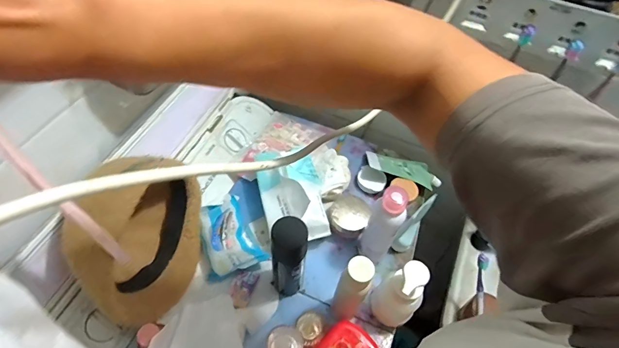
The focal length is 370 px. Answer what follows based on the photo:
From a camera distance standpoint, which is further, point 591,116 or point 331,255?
point 331,255

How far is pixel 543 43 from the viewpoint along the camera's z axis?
55.3cm

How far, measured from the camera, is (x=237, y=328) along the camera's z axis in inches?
22.76

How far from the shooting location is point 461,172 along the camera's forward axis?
236 mm

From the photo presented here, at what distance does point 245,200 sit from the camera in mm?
746

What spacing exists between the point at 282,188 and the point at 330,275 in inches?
7.03

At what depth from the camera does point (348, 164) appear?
0.791 metres

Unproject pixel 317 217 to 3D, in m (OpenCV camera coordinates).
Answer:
(0.013, 0.075, 0.651)

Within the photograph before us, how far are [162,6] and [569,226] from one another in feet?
0.820

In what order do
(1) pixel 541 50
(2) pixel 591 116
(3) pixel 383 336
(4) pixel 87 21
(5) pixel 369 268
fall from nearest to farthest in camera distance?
1. (4) pixel 87 21
2. (2) pixel 591 116
3. (5) pixel 369 268
4. (1) pixel 541 50
5. (3) pixel 383 336

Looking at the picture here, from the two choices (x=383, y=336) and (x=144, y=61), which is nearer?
(x=144, y=61)

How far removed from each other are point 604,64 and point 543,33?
9.3 cm

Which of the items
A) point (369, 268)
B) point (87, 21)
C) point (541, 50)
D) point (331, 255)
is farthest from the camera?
point (331, 255)

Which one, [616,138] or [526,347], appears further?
[526,347]

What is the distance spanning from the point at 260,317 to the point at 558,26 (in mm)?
617

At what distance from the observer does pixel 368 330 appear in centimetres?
62.4

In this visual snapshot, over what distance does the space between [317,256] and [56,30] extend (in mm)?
565

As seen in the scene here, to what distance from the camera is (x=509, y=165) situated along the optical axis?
0.215m

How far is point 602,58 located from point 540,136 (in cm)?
45.3

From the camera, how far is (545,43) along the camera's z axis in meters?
0.552

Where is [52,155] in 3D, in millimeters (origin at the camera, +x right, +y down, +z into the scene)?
(-395, -29, 575)

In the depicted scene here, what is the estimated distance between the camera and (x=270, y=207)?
67.3 cm

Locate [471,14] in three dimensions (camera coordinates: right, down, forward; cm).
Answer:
(24.0, -23.6, 55.5)
